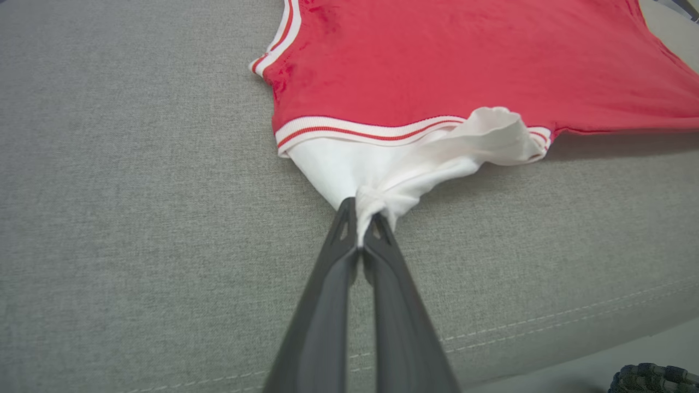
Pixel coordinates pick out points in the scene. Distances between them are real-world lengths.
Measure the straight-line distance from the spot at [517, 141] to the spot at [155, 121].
0.22 m.
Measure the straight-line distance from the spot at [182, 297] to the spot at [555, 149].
0.25 m.
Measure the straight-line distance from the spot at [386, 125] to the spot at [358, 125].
0.02 m.
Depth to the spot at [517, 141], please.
0.14 m.
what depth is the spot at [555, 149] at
0.19 m.
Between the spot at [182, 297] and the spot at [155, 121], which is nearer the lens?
The spot at [182, 297].
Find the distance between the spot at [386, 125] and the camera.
0.18 m.
